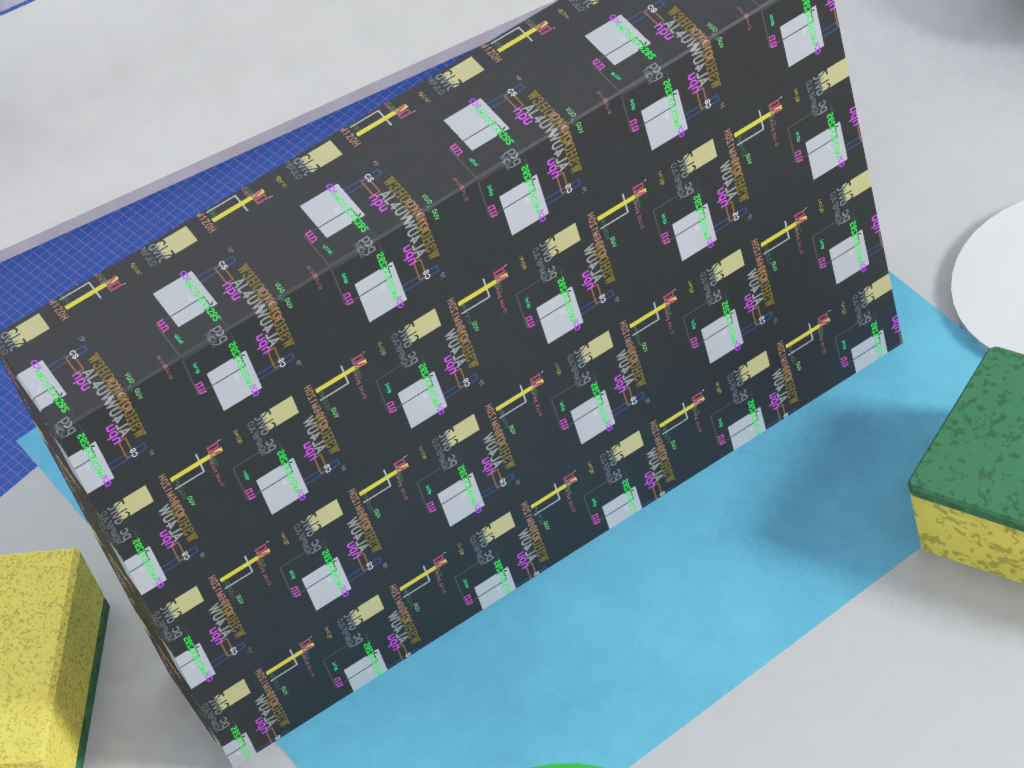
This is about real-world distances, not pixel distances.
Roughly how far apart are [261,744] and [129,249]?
1569 mm

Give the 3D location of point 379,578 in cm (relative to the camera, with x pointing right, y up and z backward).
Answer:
(-4.6, -6.8, -109.7)

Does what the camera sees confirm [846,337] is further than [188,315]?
Yes

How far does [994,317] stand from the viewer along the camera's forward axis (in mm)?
1167

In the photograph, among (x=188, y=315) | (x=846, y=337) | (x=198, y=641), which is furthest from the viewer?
(x=846, y=337)

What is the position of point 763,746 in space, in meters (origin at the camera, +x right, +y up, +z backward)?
(0.086, -0.124, -1.074)

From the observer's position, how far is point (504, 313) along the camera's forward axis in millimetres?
1049

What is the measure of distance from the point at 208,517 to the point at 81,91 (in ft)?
5.869

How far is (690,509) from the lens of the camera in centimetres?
114.6

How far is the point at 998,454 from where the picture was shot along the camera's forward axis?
108.2 cm

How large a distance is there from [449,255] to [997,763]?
0.821 feet

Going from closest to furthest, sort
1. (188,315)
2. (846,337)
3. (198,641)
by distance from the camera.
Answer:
1. (188,315)
2. (198,641)
3. (846,337)

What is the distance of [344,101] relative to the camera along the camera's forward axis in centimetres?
269.9

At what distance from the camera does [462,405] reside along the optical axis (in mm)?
1065

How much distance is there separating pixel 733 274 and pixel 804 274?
3.4cm

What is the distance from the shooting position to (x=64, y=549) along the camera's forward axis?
3.783ft

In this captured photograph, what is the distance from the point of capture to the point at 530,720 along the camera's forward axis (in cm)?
110.2

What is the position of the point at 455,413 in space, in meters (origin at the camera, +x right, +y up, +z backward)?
(-0.019, -0.010, -1.066)

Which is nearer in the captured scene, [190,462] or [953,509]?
[190,462]

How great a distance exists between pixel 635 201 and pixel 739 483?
146mm

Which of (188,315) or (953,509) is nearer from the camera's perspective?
(188,315)

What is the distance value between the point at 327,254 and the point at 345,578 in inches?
5.55

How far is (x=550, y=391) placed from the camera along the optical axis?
1085mm
